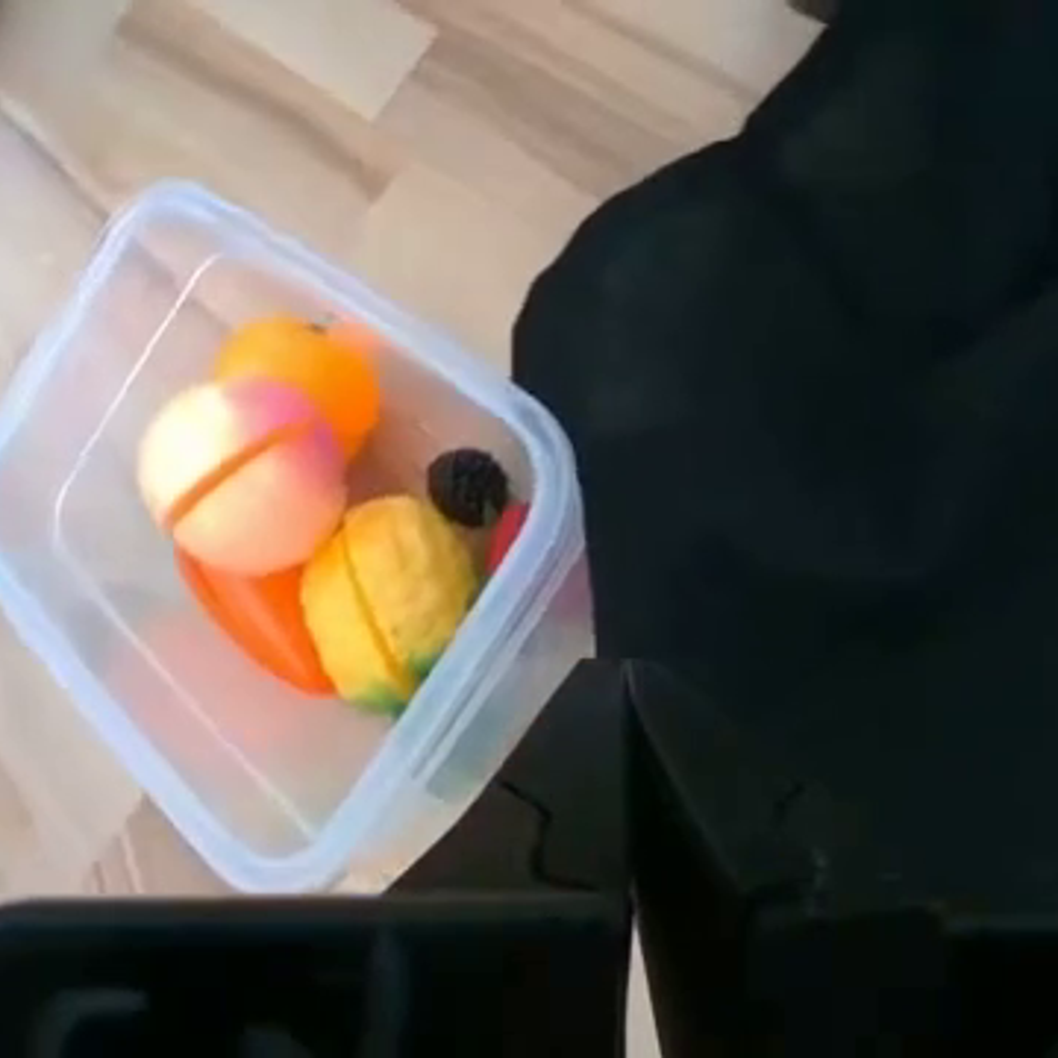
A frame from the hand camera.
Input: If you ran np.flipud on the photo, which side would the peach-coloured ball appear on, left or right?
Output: left
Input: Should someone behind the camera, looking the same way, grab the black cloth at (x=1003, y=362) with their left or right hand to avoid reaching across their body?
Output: right
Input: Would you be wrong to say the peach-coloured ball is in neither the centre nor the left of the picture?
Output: yes
